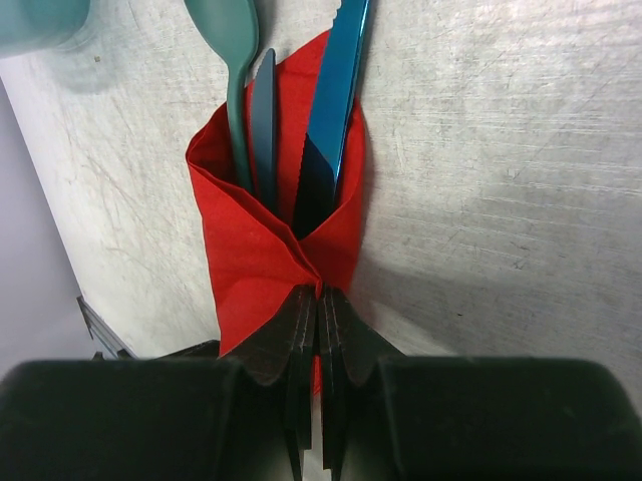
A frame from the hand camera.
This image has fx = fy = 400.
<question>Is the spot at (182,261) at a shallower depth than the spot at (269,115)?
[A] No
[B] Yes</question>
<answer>[A]</answer>
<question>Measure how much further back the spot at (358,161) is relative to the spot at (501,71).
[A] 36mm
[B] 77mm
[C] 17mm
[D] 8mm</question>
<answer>[A]</answer>
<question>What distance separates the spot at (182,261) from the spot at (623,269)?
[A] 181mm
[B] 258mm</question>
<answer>[B]</answer>
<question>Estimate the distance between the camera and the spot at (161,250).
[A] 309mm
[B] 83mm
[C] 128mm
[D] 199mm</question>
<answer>[A]</answer>
